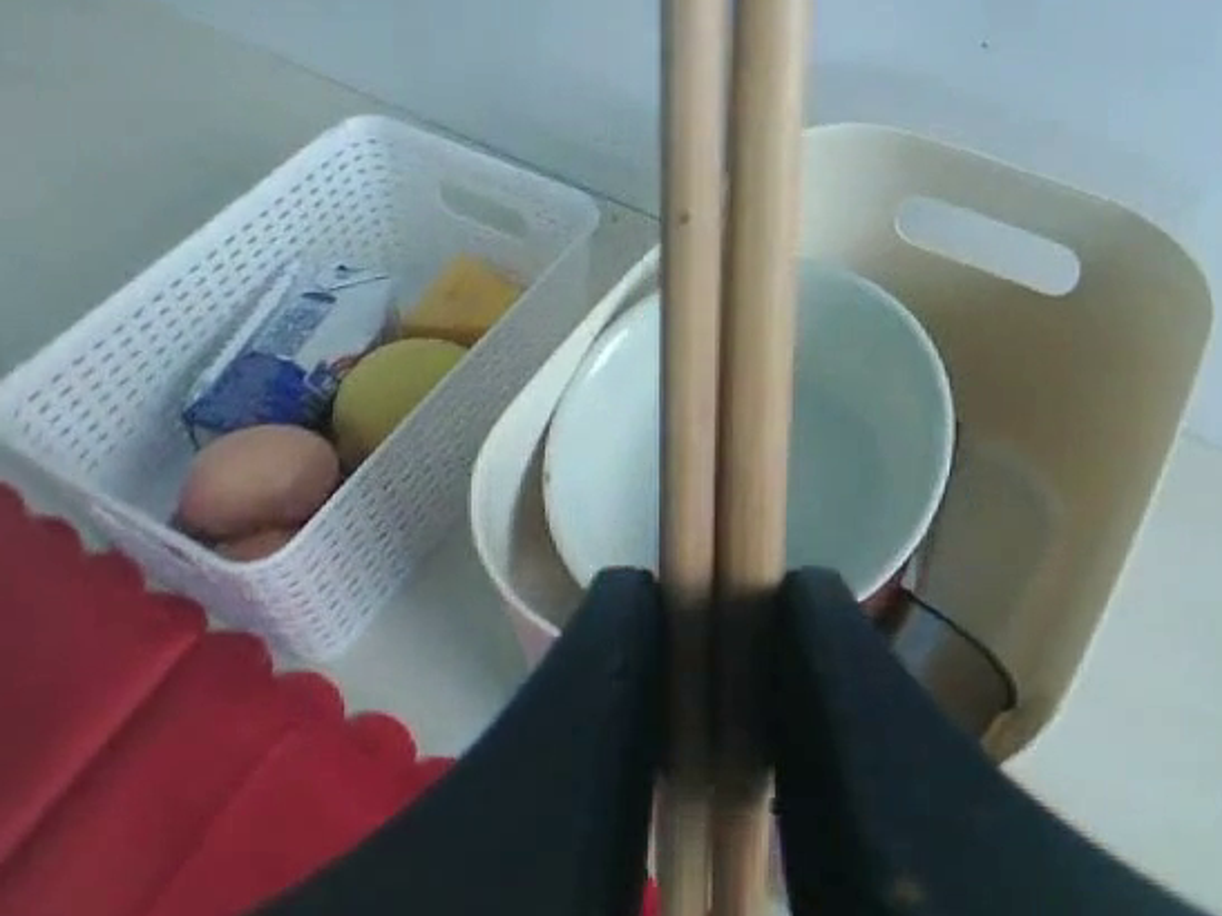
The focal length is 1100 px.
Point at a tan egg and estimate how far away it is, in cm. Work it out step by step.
Position in the image: (260, 476)
Edge pixels: (245, 430), (263, 529)
Apparent size = sqrt((263 - 245)^2 + (529 - 430)^2) = 101 px
Real size: about 4.0 cm
Distance from the camera = focal length * real size / apparent size = 1100 * 4.0 / 101 = 43.6 cm
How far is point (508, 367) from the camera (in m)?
0.465
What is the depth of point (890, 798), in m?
0.074
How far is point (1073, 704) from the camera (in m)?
0.423
